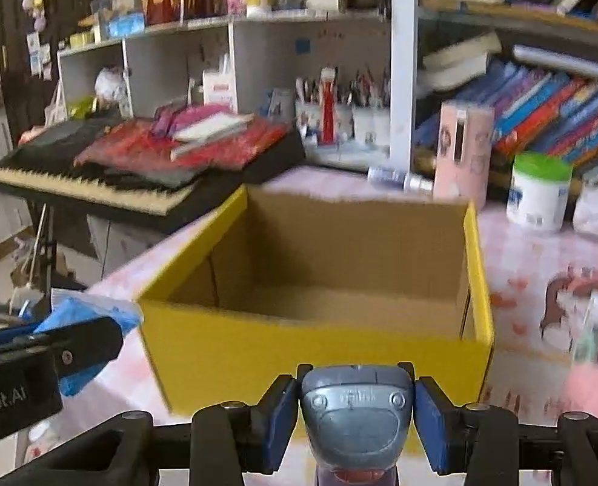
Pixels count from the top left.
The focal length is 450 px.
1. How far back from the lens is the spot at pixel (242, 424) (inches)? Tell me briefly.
Close to 3.6 inches.
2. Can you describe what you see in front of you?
An open, empty yellow-sided box sits on a pink and white patterned surface, with a keyboard instrument, shelves of books and assorted containers behind it, and parts of a gripper at the bottom of the view.
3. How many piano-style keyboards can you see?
There is one keyboard.
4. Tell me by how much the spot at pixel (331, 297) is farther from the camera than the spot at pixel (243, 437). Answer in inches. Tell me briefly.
Close to 16.3 inches.
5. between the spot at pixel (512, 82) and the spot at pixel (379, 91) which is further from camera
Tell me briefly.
Farther: the spot at pixel (379, 91)
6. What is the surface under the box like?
A pink and white patterned tabletop
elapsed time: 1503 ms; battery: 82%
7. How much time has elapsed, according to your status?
The elapsed time is 1503 ms.
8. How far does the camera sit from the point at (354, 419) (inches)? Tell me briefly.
Approximately 4.3 inches.
